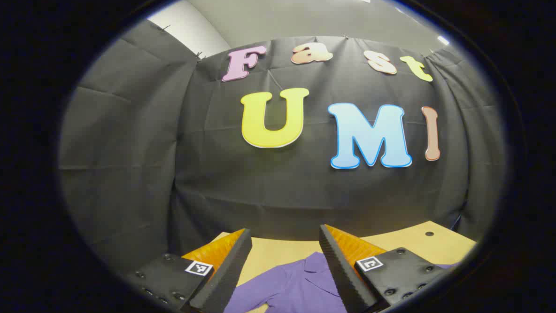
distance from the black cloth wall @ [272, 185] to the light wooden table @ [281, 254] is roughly 0.338 meters
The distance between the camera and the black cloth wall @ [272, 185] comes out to 0.651 meters.
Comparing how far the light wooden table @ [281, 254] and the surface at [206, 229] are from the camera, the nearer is the light wooden table @ [281, 254].
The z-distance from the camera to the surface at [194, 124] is 0.818 meters.
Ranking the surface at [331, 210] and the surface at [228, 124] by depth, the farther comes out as the surface at [228, 124].
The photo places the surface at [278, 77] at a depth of 0.761 meters.
